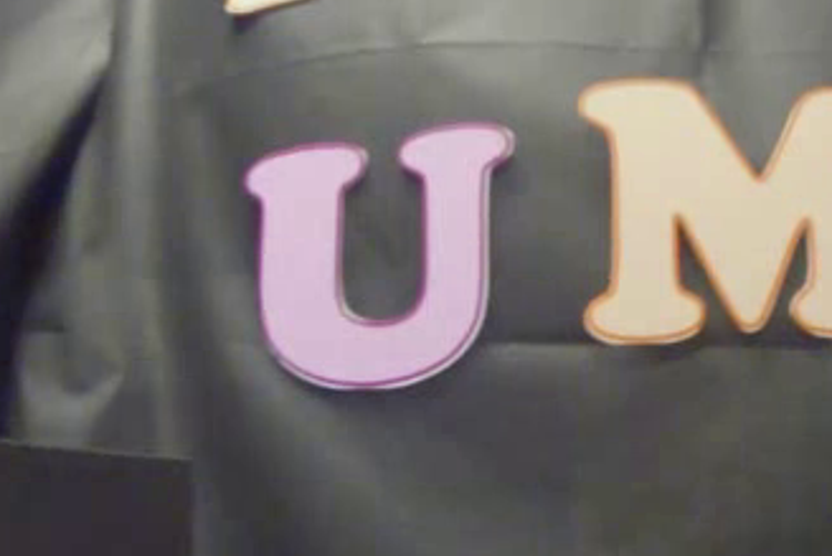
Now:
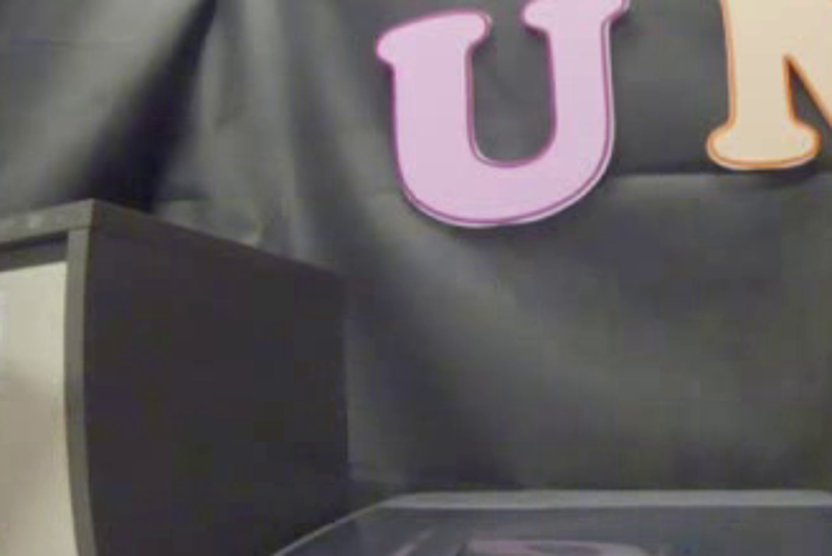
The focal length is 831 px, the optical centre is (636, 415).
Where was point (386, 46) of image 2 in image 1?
[257, 180]
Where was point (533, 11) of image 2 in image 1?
[412, 151]
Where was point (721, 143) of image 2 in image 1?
[600, 314]
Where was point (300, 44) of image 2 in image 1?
[174, 166]
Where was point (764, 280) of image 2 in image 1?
[638, 457]
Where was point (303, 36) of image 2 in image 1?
[177, 157]
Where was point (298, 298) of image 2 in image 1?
[134, 492]
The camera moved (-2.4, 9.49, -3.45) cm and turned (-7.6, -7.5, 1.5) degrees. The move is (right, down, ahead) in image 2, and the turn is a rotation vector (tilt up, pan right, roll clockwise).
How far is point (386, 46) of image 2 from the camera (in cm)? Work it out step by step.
Match in image 1: (257, 180)
Lens distortion: too large to triangulate
Estimated depth ~ 88.6 cm
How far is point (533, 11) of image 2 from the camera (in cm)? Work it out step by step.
Match in image 1: (412, 151)
Lens distortion: too large to triangulate
Estimated depth ~ 84.8 cm
